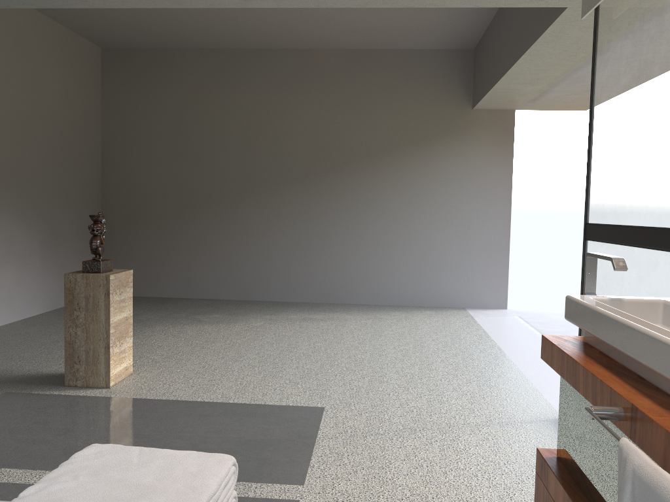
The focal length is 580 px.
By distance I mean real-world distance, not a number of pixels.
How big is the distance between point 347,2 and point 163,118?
13.9 feet

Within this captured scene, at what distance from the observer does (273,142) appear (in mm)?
6896

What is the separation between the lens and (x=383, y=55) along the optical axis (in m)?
6.74

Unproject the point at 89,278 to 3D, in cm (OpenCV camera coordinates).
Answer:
(-149, 20, 351)

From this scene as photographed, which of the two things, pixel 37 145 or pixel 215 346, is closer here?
pixel 215 346

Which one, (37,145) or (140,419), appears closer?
(140,419)

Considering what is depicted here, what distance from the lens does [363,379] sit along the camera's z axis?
385cm

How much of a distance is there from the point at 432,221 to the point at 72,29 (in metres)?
4.52

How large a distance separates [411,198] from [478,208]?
791 millimetres

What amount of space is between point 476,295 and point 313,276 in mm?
1931

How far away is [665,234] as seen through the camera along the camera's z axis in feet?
7.44

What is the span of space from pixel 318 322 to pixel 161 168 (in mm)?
2857

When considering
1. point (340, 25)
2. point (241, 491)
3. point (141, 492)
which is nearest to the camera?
point (141, 492)

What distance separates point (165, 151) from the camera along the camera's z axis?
700 cm

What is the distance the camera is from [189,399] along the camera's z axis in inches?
133

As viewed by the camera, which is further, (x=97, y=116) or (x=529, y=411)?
(x=97, y=116)

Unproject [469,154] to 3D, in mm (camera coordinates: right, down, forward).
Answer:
(1561, -1053, 6738)

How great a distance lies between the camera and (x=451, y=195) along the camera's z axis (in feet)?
22.2

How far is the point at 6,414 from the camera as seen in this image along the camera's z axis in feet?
10.1

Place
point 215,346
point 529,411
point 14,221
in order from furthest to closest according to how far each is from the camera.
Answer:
point 14,221
point 215,346
point 529,411

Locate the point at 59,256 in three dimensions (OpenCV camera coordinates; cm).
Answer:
(-294, 12, 620)

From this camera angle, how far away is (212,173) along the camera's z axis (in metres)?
6.98

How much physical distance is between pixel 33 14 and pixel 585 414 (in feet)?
19.7
